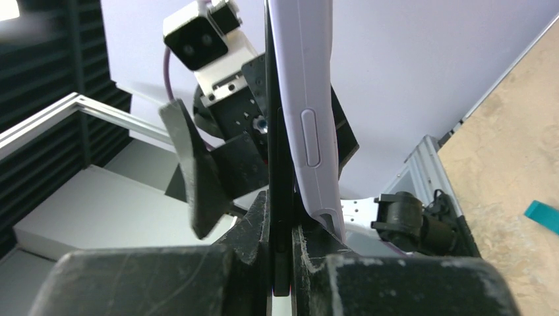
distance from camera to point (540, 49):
49 centimeters
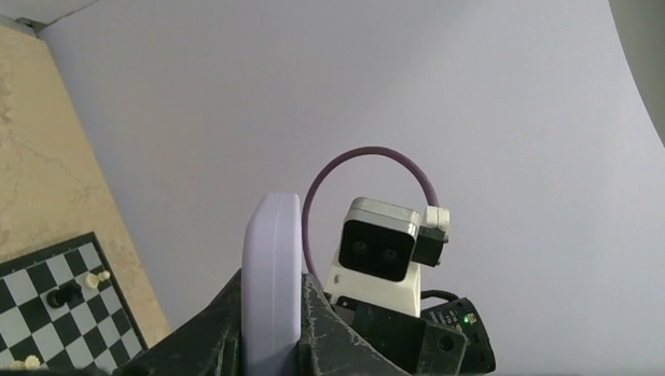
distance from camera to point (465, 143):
81 centimeters
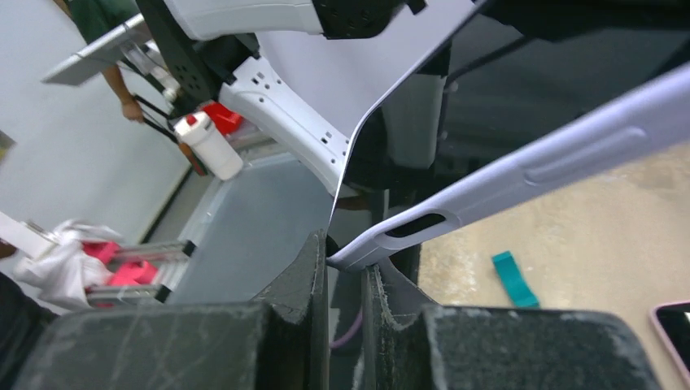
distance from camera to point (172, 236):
245 centimeters
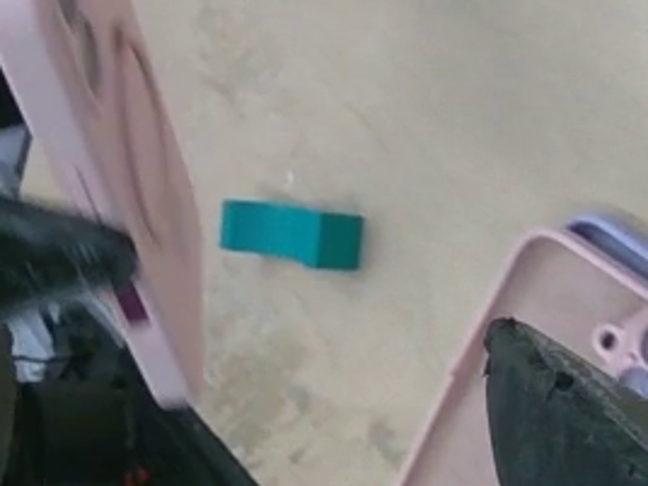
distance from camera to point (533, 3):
40 centimeters
